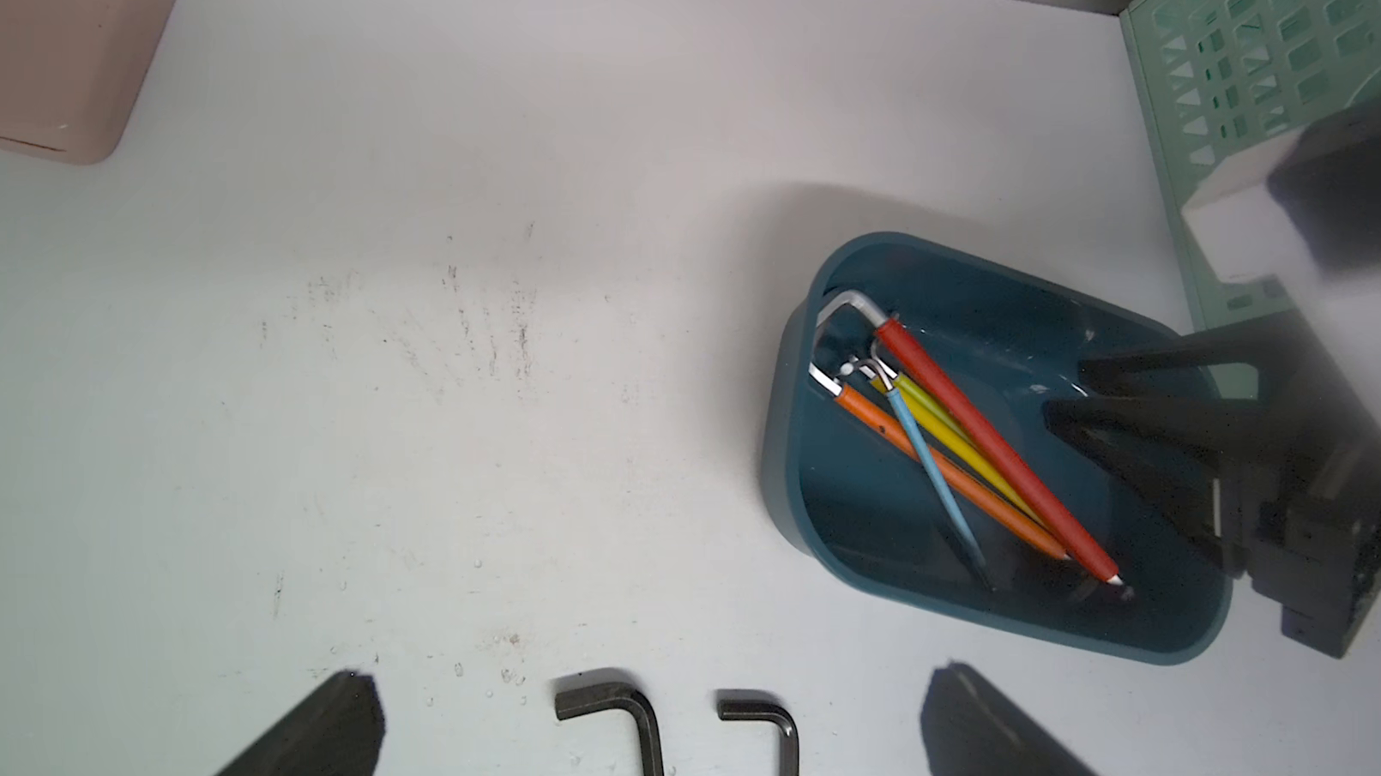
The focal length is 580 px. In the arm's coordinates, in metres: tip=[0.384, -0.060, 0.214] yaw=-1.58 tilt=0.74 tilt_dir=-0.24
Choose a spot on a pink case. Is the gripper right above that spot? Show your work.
Pink case: pixel (56, 4)
Spot straight below the gripper: (572, 577)
Offset right in the image ~ -0.248 m
Offset up in the image ~ 0.246 m
Image right, in the arm's axes = (cos(yaw), sin(yaw)) = (cos(-1.58), sin(-1.58)) = (-0.009, -1.000)
Image up, in the arm's axes = (-sin(yaw), cos(yaw)) = (1.000, -0.009)
Move = offset right * image right + offset up * image up = -0.248 * (-0.009, -1.000) + 0.246 * (1.000, -0.009) = (0.248, 0.246) m
New position = tip + move = (0.384, -0.060) + (0.248, 0.246) = (0.632, 0.186) m
Distance to move = sqrt(0.248**2 + 0.246**2) = 0.349 m
Lined up (within 0.02 m)? 0.349 >= 0.02, so no
